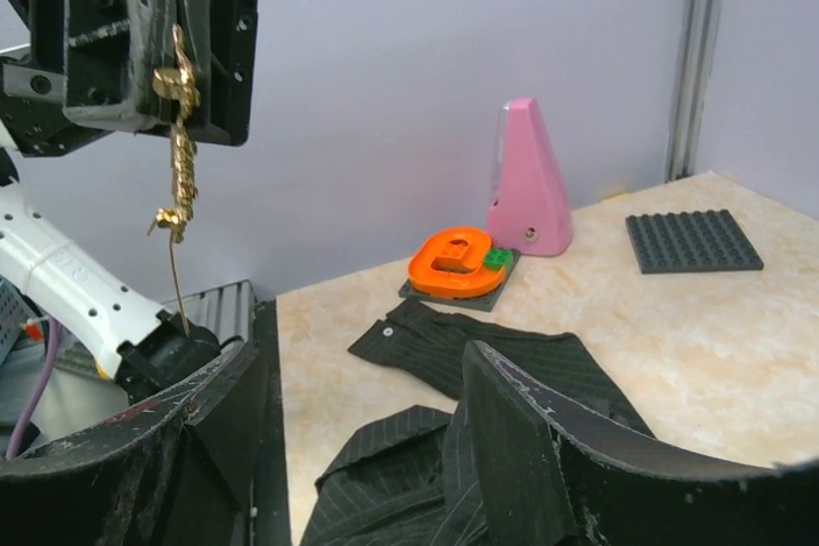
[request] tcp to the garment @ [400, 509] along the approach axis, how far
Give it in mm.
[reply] approx. 36 mm
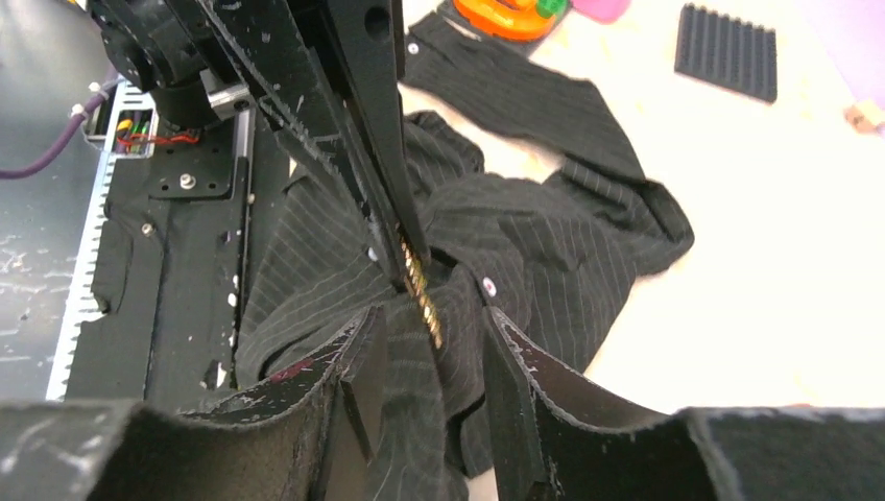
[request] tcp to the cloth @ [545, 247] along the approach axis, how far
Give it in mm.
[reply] approx. 145 mm
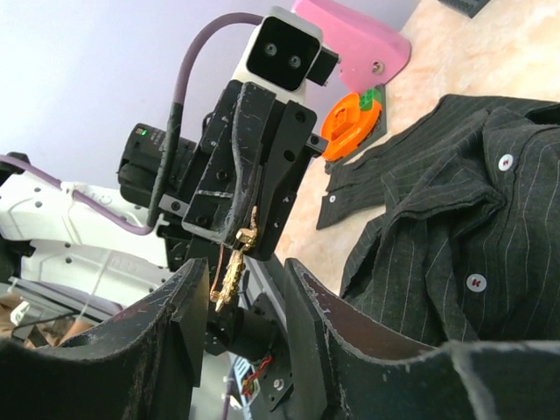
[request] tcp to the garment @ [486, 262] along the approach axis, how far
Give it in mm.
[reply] approx. 47 mm
